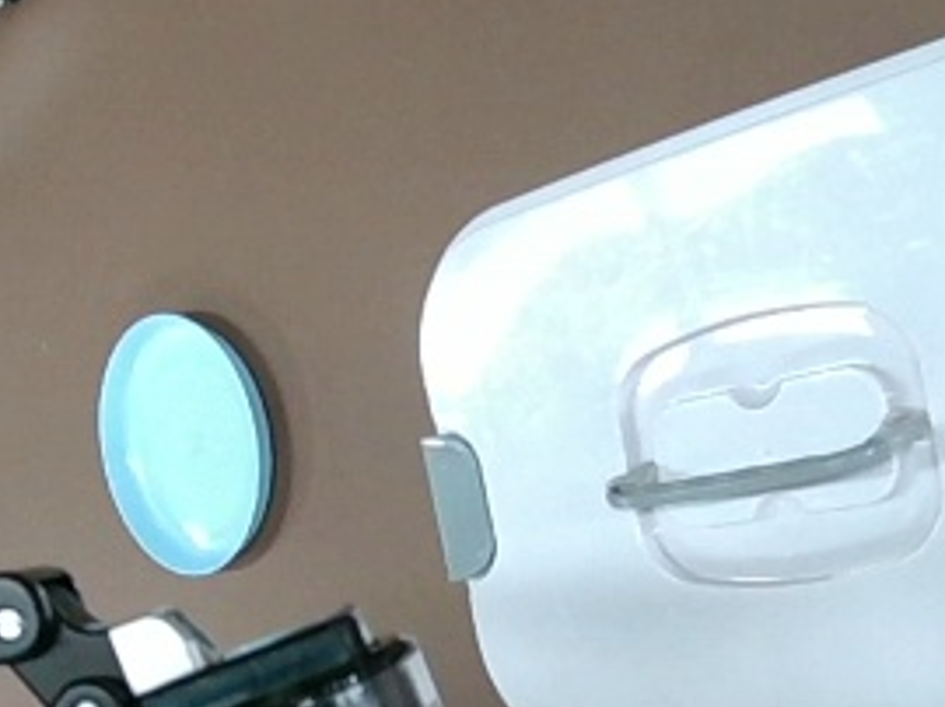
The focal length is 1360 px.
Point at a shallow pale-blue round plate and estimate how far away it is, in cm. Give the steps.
Pixel: (180, 400)
Endpoints: (185, 320), (185, 572)
Apparent size = 572 - 320 = 252 px
Physical size: about 18.2 cm
Depth = focal length * physical size / apparent size = 1360 * 18.2 / 252 = 98.2 cm
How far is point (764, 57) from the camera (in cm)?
63.1
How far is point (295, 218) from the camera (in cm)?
86.1
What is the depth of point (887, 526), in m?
0.464
